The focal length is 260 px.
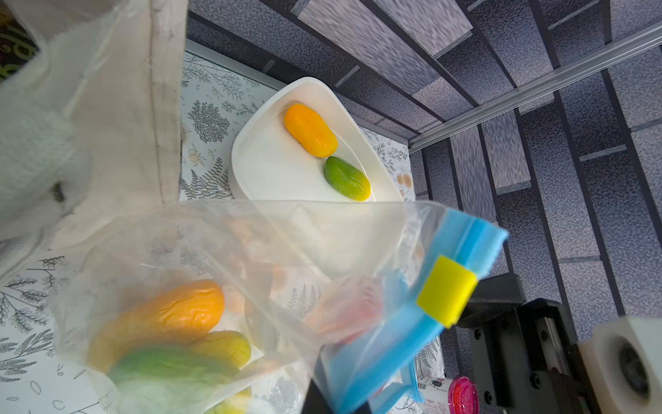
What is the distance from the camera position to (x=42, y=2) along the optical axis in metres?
0.12

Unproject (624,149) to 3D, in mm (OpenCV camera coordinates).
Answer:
(611, -113, 547)

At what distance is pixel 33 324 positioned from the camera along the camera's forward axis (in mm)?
247

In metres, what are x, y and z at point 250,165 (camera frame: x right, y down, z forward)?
(-0.132, -0.064, 0.435)

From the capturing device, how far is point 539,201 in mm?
644

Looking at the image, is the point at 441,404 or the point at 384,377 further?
the point at 441,404

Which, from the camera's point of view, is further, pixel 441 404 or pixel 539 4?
pixel 441 404

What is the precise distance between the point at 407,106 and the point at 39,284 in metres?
0.74

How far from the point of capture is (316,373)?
7.7cm

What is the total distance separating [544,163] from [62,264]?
894 millimetres

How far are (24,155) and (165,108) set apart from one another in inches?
3.33

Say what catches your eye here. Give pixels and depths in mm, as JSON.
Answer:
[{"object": "green-yellow fruit", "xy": [347, 179], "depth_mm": 527}, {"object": "orange fruit", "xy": [310, 131], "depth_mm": 480}]

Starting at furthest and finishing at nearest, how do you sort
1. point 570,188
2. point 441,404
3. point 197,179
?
point 570,188 > point 441,404 > point 197,179

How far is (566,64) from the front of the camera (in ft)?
2.00

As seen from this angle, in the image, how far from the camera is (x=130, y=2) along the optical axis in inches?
3.49

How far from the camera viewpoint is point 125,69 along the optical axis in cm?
12.2

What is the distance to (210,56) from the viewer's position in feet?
1.44
